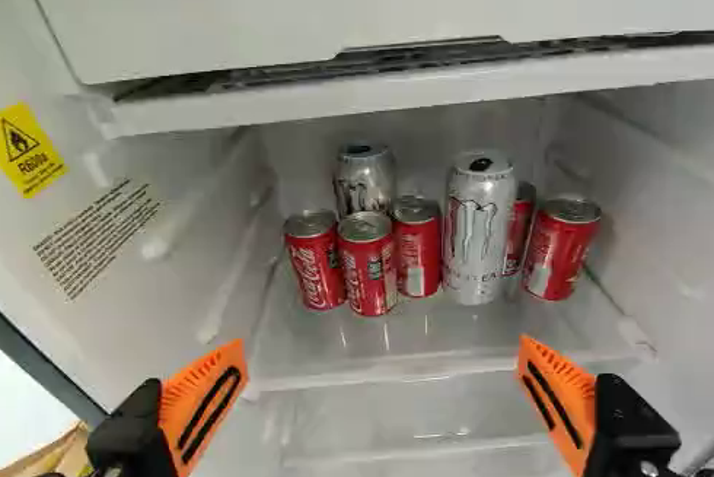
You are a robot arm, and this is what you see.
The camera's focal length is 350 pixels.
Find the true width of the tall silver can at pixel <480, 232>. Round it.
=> 6 cm.
